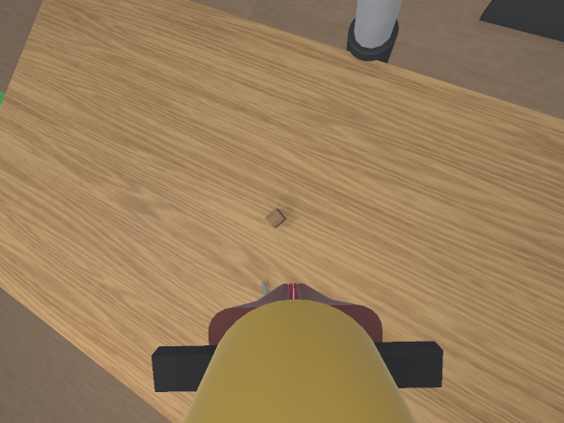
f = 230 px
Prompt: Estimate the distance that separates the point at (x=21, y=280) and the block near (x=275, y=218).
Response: ~70.0 centimetres

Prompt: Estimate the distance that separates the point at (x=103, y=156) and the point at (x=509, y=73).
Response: ~164.9 centimetres

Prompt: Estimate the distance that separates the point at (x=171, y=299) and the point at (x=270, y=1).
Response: ~162.4 centimetres

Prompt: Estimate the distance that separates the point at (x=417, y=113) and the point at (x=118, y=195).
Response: ~66.7 centimetres

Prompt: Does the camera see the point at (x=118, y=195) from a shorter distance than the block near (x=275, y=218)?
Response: No

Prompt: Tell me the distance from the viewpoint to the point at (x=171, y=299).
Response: ~50.4 centimetres

